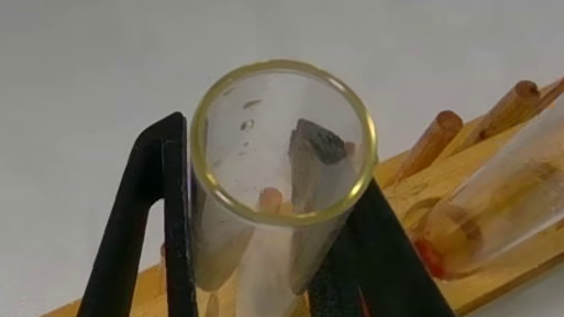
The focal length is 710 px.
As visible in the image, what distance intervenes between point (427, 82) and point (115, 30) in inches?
5.31

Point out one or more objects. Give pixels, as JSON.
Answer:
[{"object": "yellow tube", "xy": [275, 215]}]

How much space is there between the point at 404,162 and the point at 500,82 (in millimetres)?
121

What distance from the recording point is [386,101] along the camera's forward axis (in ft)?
1.002

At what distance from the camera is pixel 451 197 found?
178 millimetres

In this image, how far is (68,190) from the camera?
26.5cm

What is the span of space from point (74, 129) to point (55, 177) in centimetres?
2.2

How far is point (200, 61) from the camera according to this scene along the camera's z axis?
0.986ft

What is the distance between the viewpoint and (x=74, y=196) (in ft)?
0.869

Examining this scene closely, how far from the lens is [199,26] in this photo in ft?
1.010

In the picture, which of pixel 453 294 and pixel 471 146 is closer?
pixel 453 294

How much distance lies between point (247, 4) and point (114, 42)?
6.2 centimetres

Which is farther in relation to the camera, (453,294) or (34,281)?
(34,281)

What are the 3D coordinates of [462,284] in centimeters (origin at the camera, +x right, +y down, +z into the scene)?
(4.4, 3.1, 18.4)

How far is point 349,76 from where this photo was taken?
0.309m

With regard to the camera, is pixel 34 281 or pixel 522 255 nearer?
pixel 522 255

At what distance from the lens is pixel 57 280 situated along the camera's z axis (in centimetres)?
25.0

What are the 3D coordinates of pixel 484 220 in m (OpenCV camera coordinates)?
(0.044, 0.014, 0.164)
